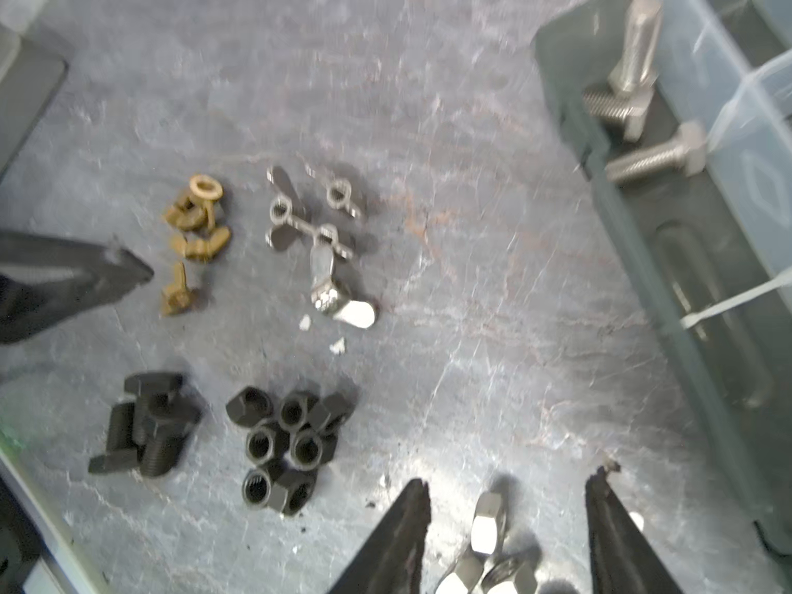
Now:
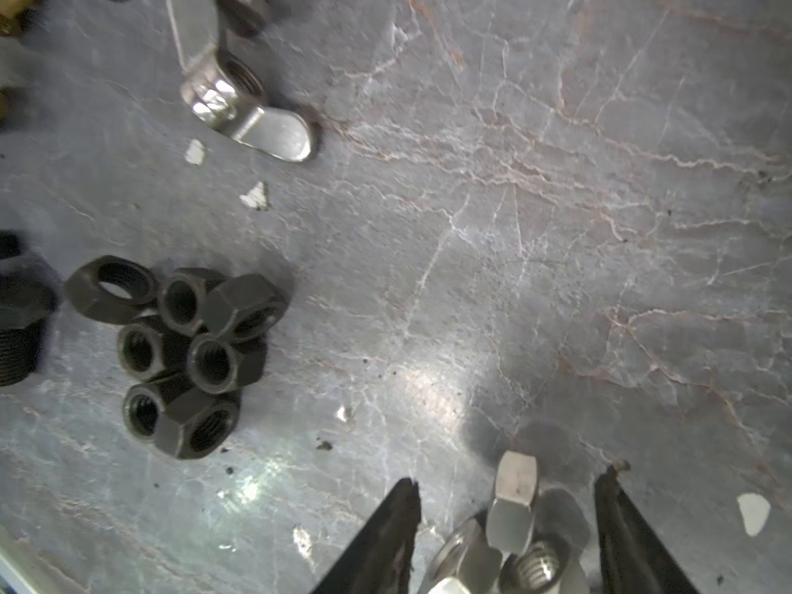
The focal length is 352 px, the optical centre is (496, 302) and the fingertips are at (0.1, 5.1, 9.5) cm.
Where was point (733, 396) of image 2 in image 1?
[612, 450]
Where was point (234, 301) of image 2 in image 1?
[329, 408]
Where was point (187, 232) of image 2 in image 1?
[294, 369]
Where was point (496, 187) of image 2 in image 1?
[475, 337]
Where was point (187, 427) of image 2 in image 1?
[290, 490]
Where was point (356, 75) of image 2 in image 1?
[400, 281]
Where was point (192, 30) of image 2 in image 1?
[322, 267]
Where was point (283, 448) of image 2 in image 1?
[342, 509]
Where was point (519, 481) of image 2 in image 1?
[490, 507]
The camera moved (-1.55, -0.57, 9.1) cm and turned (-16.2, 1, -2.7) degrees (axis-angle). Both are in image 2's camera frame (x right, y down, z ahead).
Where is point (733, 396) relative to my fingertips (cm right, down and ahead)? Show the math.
Match in image 1: (612, 450)
Lens distortion: small
Corrected for the turn = (612, 450) rotated by (16.2, -1, 2.7) degrees = (593, 347)
Shift in x = 593 - 733 = -140 px
Pixels from centre = 593 - 496 = 97 px
Depth = (focal length * move right - pixels from centre * move ahead) / shift = (352 * (-1.55) - 97 * 9.1) / (-140) = (-545.6 - 882.7) / (-140) = -1428.3 / (-140) = 10.2 cm
Right of the camera ~ 6.8 cm
Down from the camera ~ 2.5 cm
Offset = (right, down, depth) - fingertips = (6.8, 2.5, 10.2) - (0.1, 5.1, 9.5) = (6.7, -2.6, 0.7) cm
Between the fingers? no
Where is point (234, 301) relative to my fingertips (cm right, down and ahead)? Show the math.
Match in image 1: (329, 408)
Lens distortion: small
Corrected for the turn = (329, 408) rotated by (16.2, -1, 2.7) degrees = (326, 298)
Shift in x = 326 - 234 = 92 px
Pixels from centre = 326 - 496 = -170 px
Depth = (focal length * move right - pixels from centre * move ahead) / shift = (352 * (-1.55) - (-170) * 9.1) / 92 = (-545.6 - (-1547)) / 92 = 1001.4 / 92 = 10.9 cm
Right of the camera = (x - centre x) * depth / focal length = (234 - 496) * 10.9 / 352 = -8.1 cm
Down from the camera = (y - centre y) * depth / focal length = (301 - 302) * 10.9 / 352 = 0.0 cm
Offset = (right, down, depth) - fingertips = (-8.1, 0.0, 10.9) - (0.1, 5.1, 9.5) = (-8.2, -5.1, 1.4) cm
Between the fingers? no
